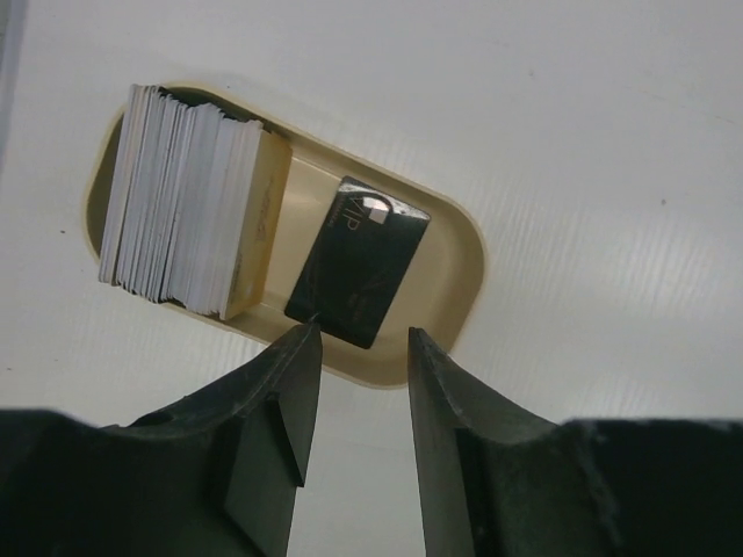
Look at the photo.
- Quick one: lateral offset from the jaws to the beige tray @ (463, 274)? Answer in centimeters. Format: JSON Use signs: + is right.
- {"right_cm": 5.3}
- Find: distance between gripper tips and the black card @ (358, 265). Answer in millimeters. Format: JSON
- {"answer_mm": 112}
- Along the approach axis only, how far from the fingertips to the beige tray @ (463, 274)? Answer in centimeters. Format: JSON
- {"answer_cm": 8.7}
